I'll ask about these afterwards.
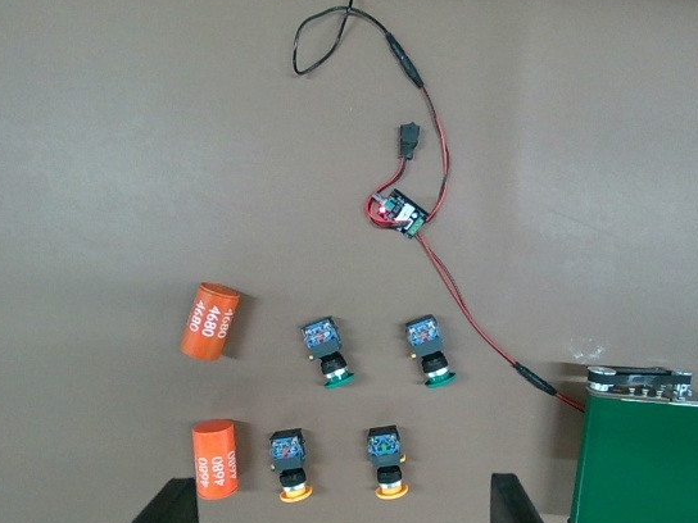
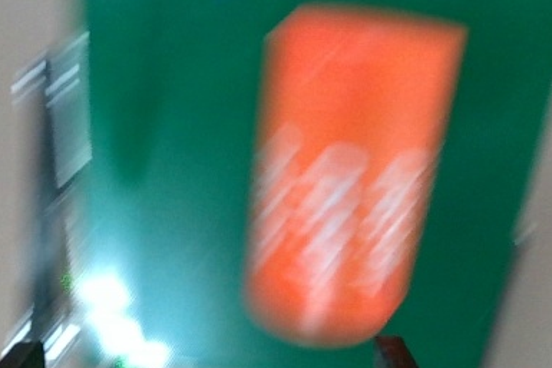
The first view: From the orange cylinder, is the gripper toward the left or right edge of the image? right
